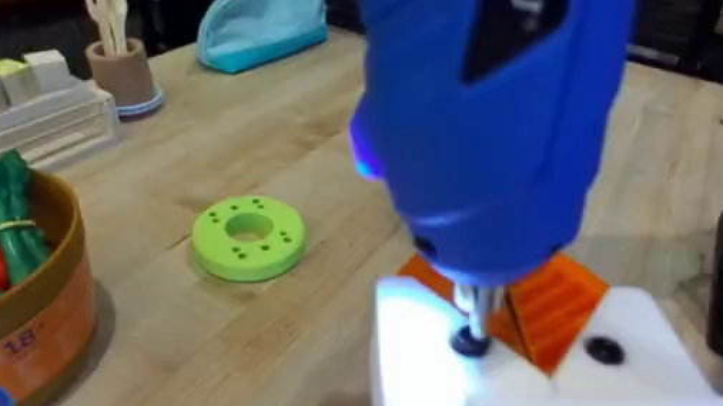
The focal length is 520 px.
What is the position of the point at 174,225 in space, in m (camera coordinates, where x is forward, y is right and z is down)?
(0.434, -0.158, 0.019)

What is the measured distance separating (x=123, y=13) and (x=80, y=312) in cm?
39.3

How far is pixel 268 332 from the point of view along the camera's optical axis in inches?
13.87

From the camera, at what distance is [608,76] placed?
0.260 feet

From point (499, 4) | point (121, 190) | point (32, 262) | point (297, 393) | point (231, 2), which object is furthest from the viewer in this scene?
point (231, 2)

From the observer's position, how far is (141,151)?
1.711 ft

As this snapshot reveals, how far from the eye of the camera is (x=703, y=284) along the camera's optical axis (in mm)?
433

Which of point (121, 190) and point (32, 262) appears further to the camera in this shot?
point (121, 190)

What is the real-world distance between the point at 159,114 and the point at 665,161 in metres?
0.575

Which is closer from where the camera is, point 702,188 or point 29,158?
point 29,158

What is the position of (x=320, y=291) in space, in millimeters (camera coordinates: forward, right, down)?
(389, -31, 67)

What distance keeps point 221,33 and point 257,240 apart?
361 millimetres

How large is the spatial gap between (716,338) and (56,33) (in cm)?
265.3

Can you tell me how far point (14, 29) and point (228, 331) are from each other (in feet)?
7.952

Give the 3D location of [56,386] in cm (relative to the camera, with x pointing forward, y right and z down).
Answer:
(29.1, -17.5, 10.5)

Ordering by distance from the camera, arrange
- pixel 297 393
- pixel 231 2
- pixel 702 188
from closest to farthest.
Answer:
1. pixel 297 393
2. pixel 702 188
3. pixel 231 2

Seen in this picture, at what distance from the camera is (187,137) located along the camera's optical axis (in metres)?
0.549

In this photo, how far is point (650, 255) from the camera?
457 millimetres

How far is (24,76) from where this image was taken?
47.0 cm

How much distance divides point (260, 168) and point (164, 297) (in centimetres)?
18.0

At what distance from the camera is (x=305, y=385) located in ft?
1.057

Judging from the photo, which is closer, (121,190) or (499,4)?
(499,4)

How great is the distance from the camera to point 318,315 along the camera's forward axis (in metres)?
0.369
